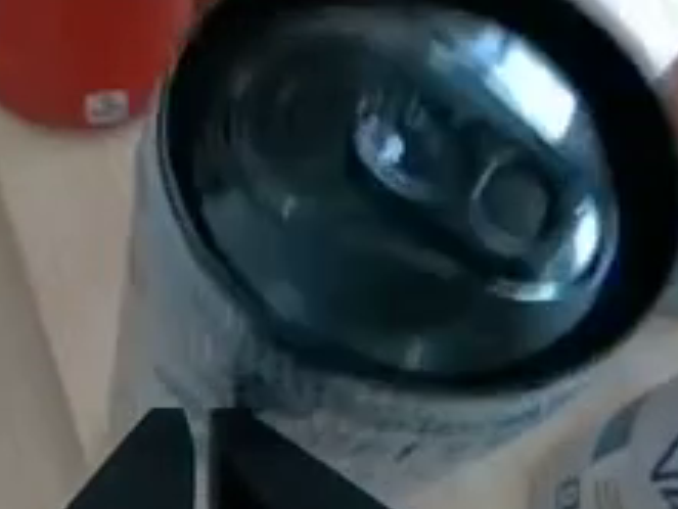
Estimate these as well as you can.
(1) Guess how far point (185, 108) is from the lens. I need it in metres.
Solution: 0.106 m
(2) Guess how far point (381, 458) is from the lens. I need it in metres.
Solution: 0.112 m
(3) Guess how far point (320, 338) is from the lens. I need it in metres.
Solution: 0.099 m
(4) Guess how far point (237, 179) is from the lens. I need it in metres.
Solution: 0.104 m
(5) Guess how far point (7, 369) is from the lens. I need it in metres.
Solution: 0.286 m
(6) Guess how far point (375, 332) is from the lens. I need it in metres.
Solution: 0.101 m
